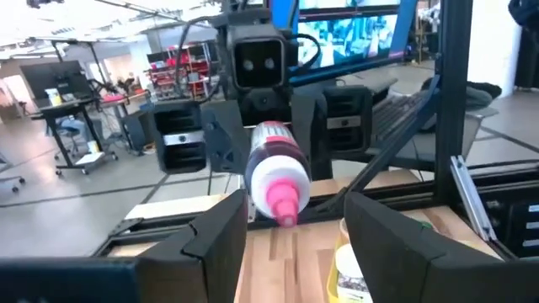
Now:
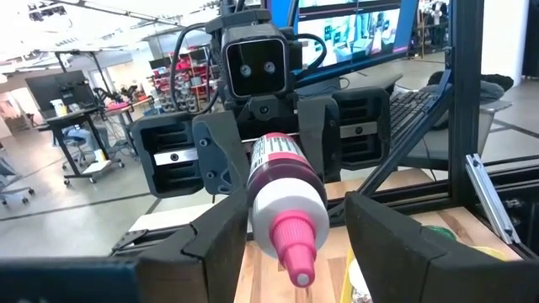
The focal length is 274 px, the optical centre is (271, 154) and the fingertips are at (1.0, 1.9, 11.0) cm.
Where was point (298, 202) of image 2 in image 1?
[288, 172]
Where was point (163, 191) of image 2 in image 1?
[172, 168]
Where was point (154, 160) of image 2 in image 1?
[164, 141]
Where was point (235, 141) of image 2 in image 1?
[238, 126]
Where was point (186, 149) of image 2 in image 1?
[193, 132]
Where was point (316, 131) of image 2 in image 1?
[306, 122]
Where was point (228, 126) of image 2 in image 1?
[233, 113]
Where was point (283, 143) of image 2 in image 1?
[278, 129]
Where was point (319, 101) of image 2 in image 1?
[310, 96]
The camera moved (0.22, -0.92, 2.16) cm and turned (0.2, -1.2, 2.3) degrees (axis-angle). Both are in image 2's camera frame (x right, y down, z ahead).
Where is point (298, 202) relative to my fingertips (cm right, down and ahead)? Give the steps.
Same point in image 1: (288, 172)
Lens distortion: small
With the camera's turn undone = (288, 172) rotated by (-0.2, 1.2, -2.3) degrees = (295, 172)
Shift in y = 172 − 202 = -30 px
Pixels from centre = 172 − 154 = 18 px
Depth = (focal length × move down − pixels from centre × move ahead) ÷ shift = (274 × (-0.92) − 18 × 2.16) ÷ (-30) = (-252.08 − 38.88) ÷ (-30) = -290.96 ÷ (-30) = 9.7 cm
Right of the camera = (x − centre x) × depth ÷ focal length = (298 − 271) × 9.7 ÷ 274 = 1.0 cm
Down from the camera = (y − centre y) × depth ÷ focal length = (202 − 154) × 9.7 ÷ 274 = 1.7 cm
Offset = (right, down, depth) − fingertips = (1.0, 1.7, 9.7) − (1.0, 1.9, 11.0) = (0.0, -0.2, -1.3) cm
If I closed now, would that point be between the fingertips? yes
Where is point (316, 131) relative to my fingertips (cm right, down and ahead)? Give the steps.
Same point in image 1: (306, 122)
Lens distortion: small
With the camera's turn undone = (306, 122) rotated by (-0.2, 1.2, -2.3) degrees = (311, 121)
Shift in y = 121 − 131 = -10 px
Pixels from centre = 121 − 154 = -33 px
Depth = (focal length × move down − pixels from centre × move ahead) ÷ shift = (274 × (-0.92) − (-33) × 2.16) ÷ (-10) = (-252.08 − (-71.28)) ÷ (-10) = -180.8 ÷ (-10) = 18.1 cm
Right of the camera = (x − centre x) × depth ÷ focal length = (316 − 271) × 18.1 ÷ 274 = 3.0 cm
Down from the camera = (y − centre y) × depth ÷ focal length = (131 − 154) × 18.1 ÷ 274 = -1.5 cm
Offset = (right, down, depth) − fingertips = (3.0, -1.5, 18.1) − (1.0, 1.9, 11.0) = (2.0, -3.4, 7.1) cm
If I closed now, would that point be between the fingertips? no
